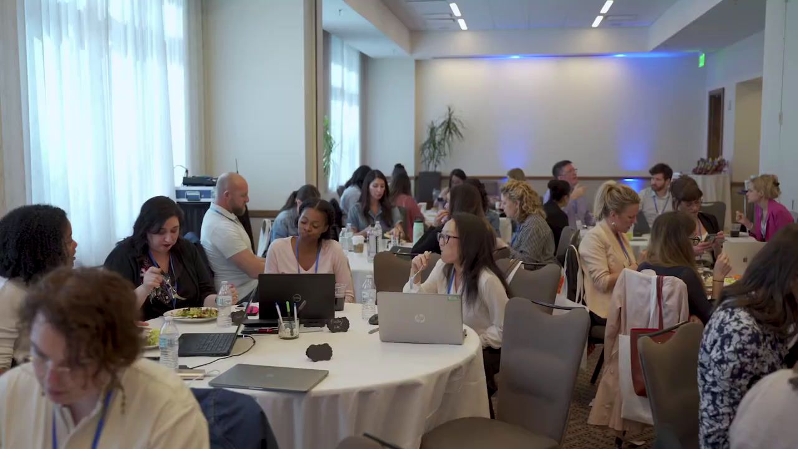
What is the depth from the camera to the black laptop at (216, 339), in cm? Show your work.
Edge pixels: (178, 347), (245, 318)
Real size across the view ≈ 30.4 cm
Size in pixels = sqrt((245 - 178)^2 + (347 - 318)^2) = 73 px
Focal length ≈ 700 px
Distance = focal length * real size / size in pixels = 700 * 30.4 / 73 = 291.5 cm
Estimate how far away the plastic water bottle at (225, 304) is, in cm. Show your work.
Edge pixels: (224, 281), (224, 327)
Real size across the view ≈ 22.1 cm
Size in pixels = 327 - 281 = 46 px
Distance = focal length * real size / size in pixels = 700 * 22.1 / 46 = 336.3 cm
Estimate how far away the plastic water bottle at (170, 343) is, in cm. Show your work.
Edge pixels: (170, 316), (168, 367)
Real size across the view ≈ 19.5 cm
Size in pixels = sqrt((170 - 168)^2 + (367 - 316)^2) = 51 px
Distance = focal length * real size / size in pixels = 700 * 19.5 / 51 = 267.6 cm
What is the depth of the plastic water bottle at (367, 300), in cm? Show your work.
Edge pixels: (368, 274), (369, 319)
Real size across the view ≈ 22.9 cm
Size in pixels = sqrt((369 - 368)^2 + (319 - 274)^2) = 45 px
Distance = focal length * real size / size in pixels = 700 * 22.9 / 45 = 356.2 cm
